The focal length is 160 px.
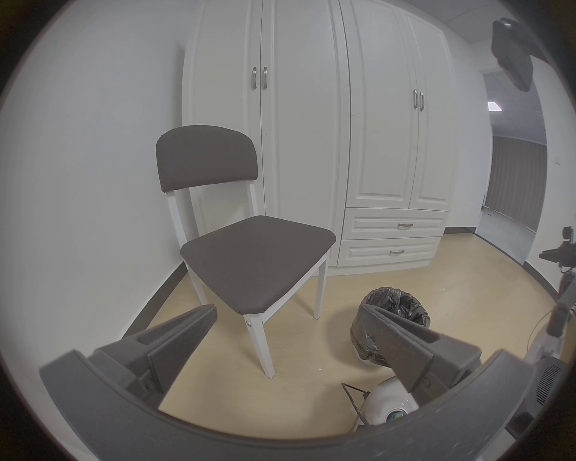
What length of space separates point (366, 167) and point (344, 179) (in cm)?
12.4

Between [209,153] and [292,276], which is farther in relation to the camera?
[209,153]

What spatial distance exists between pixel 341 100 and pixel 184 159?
2.210 feet

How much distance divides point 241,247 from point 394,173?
79.7cm

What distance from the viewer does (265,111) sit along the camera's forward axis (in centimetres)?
57.1

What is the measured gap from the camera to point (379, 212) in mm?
759

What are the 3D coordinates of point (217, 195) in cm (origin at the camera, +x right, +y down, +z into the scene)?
(-34.8, -17.7, 72.3)

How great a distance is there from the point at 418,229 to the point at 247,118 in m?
1.125

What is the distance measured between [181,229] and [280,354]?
58.5 cm

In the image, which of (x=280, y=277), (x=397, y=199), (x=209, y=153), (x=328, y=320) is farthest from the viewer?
(x=397, y=199)

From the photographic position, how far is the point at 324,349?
0.520 m

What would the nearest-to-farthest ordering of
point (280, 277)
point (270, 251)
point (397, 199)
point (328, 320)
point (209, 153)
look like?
point (280, 277), point (270, 251), point (209, 153), point (328, 320), point (397, 199)

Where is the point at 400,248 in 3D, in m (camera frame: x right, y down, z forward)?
(0.711, 0.107, 0.852)

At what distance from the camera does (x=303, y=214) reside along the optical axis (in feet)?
2.529

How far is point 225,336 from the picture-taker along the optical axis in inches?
22.54

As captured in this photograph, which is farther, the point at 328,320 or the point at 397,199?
the point at 397,199

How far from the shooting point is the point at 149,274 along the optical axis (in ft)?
2.048

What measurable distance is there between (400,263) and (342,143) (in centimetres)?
85.7

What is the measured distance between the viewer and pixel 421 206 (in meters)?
0.737

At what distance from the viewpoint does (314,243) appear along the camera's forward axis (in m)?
0.429

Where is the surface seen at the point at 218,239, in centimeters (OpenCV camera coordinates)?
(-21.4, 2.7, 45.9)

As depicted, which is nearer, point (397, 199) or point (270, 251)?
point (270, 251)

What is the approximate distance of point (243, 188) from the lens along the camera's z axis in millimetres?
712
